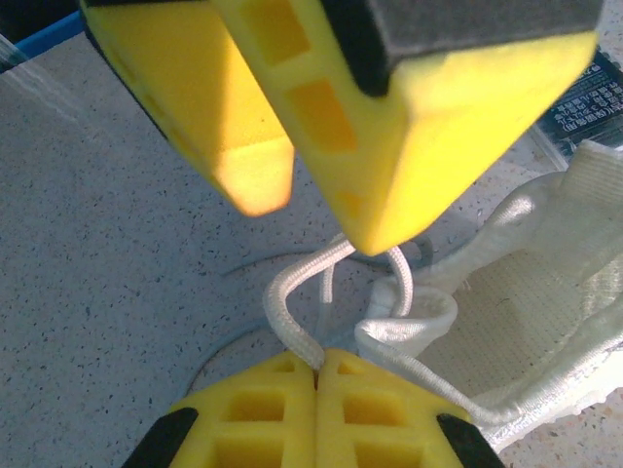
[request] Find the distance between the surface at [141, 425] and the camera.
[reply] 21.9 centimetres
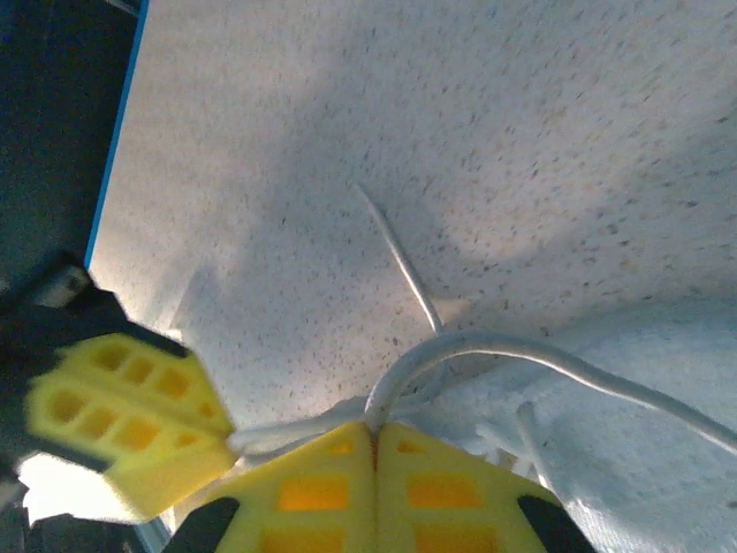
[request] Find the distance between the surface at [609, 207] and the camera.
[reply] 18.9 centimetres
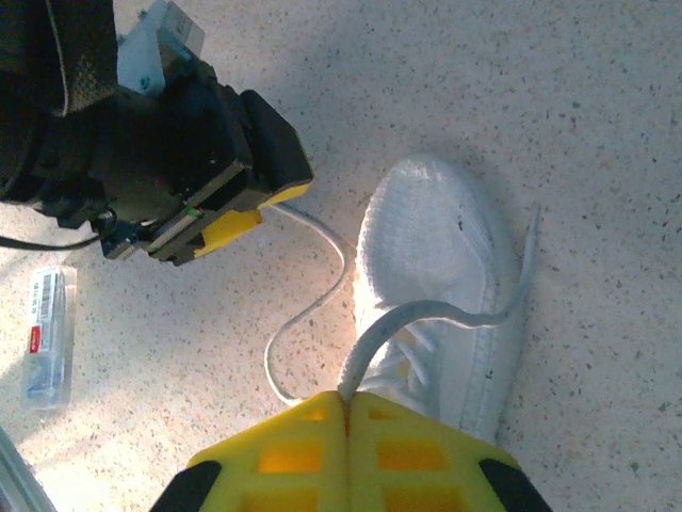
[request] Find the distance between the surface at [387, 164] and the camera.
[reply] 28.0 centimetres
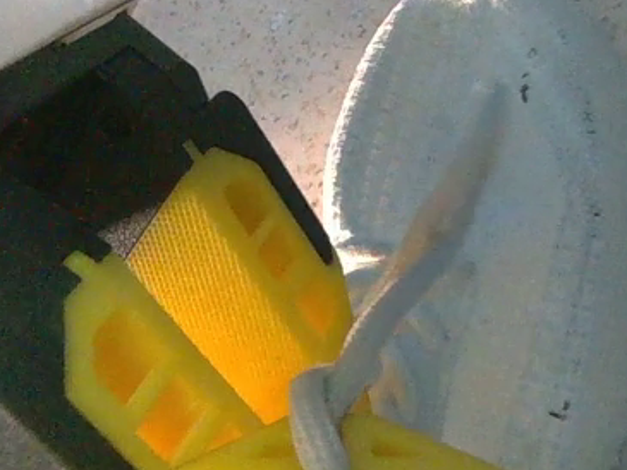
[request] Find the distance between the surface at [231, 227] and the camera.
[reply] 11.5 centimetres
